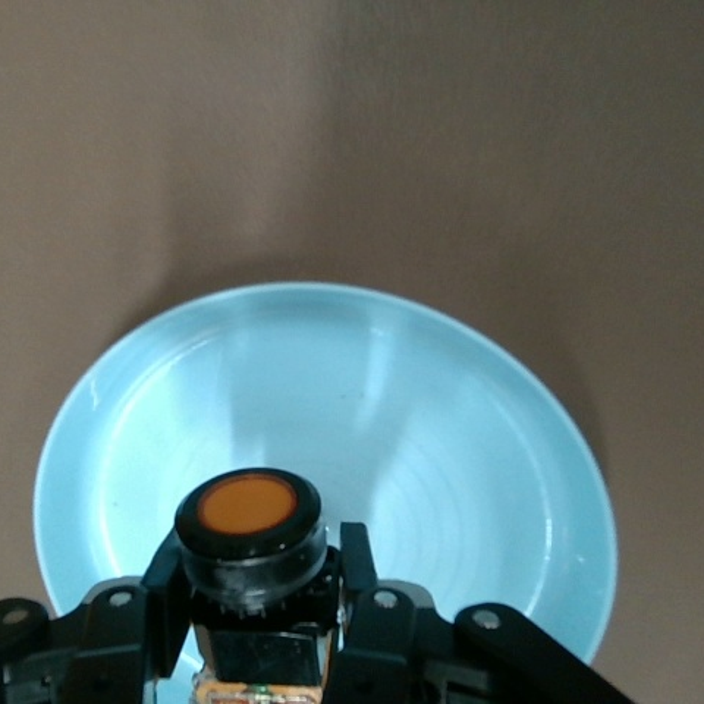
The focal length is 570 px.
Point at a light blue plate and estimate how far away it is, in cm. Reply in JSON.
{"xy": [427, 439], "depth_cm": 17.5}
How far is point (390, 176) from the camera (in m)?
0.162
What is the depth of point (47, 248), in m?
0.182
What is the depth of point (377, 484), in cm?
18.2
